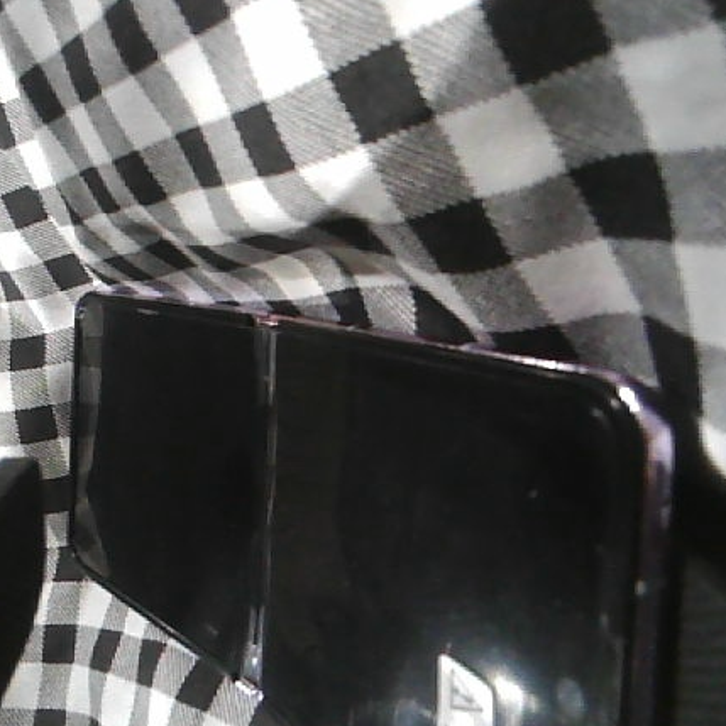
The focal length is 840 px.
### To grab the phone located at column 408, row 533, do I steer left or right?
right

